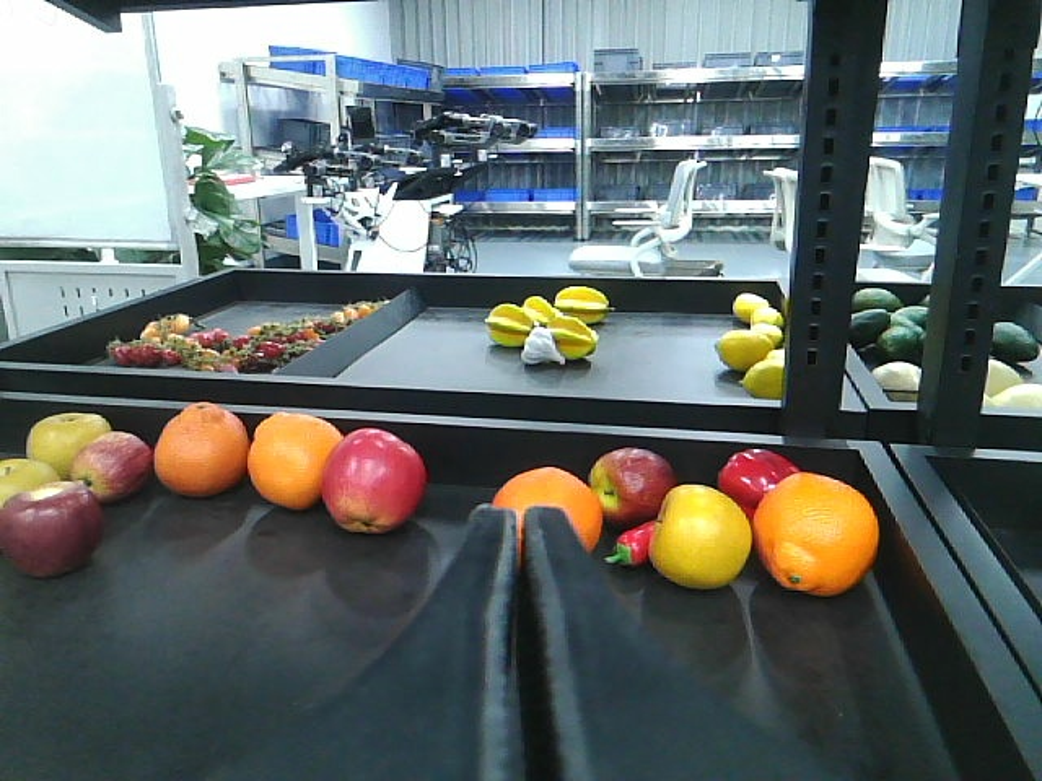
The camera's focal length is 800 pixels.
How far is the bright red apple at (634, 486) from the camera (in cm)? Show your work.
Physical size ~ 6.8 cm
Endpoints: (619, 449), (648, 518)
Size in the image = sqrt((648 - 619)**2 + (518 - 449)**2) = 75 px
Distance from the camera = focal length * physical size / size in the image = 800 * 6.8 / 75 = 72.5 cm
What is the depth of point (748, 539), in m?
0.641
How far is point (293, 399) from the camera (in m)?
0.986
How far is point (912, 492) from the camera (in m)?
0.695
